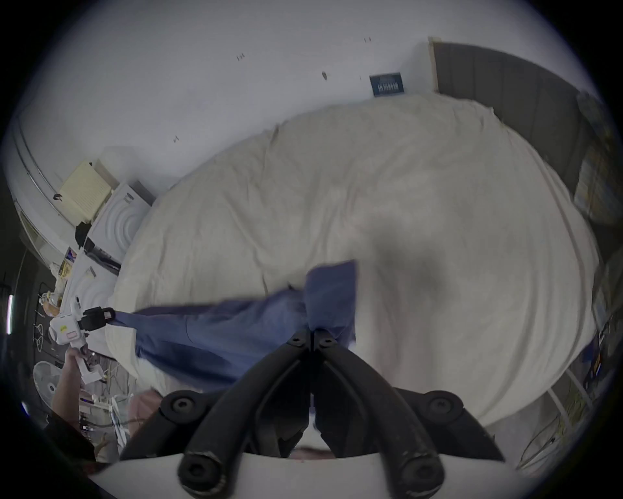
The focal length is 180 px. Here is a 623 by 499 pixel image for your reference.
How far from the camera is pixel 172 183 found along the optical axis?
3.724 feet

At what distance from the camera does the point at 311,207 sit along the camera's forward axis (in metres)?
0.361

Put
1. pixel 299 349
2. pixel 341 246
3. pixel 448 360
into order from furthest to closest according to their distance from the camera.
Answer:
pixel 341 246 → pixel 448 360 → pixel 299 349

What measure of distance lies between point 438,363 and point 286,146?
0.692 meters

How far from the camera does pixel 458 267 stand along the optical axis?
20.5 centimetres

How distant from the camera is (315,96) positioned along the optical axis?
2.458ft

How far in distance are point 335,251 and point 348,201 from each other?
0.107 m

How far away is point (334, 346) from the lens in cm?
8.7

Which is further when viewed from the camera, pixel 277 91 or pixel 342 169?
pixel 277 91

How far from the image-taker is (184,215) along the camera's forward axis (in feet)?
1.976

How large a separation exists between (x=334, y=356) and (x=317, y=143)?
579mm

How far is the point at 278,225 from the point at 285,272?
11.1 centimetres

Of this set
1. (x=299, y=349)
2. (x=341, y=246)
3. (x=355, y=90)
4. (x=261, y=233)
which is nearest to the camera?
(x=299, y=349)

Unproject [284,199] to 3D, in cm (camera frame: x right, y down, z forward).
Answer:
(-6.1, -11.3, 40.7)

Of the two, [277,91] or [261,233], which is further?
[277,91]

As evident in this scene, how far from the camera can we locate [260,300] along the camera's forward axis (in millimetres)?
291

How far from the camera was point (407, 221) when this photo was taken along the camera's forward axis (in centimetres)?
27.3

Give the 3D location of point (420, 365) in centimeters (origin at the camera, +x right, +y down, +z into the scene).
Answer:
(13.2, 13.9, 16.9)

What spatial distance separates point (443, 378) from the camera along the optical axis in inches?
5.83

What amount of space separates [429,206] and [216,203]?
0.581 m

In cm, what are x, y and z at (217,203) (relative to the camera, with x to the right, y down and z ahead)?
(-30.2, -14.9, 53.2)

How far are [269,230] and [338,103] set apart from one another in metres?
0.878
